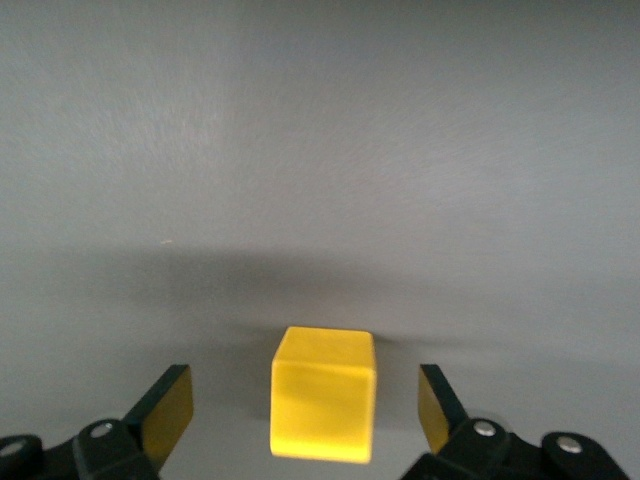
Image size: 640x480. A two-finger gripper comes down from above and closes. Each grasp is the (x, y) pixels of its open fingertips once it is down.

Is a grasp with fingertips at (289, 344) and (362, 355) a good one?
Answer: No

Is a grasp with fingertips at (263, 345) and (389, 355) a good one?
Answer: Yes

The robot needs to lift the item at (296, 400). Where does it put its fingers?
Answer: [[259, 378], [392, 383]]

